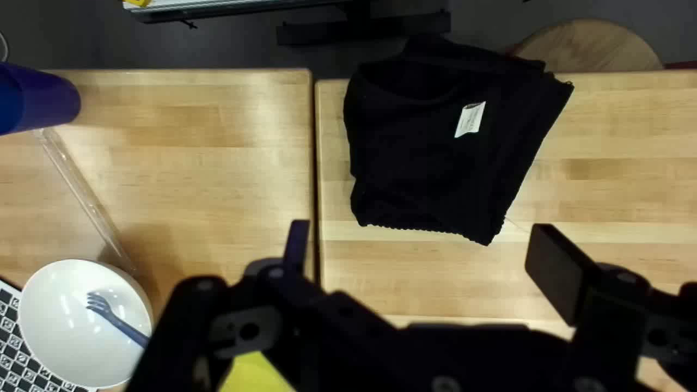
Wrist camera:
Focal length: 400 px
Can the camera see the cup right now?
yep
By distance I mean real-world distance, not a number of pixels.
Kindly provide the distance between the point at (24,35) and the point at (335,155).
1.753 meters
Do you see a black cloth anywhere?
yep
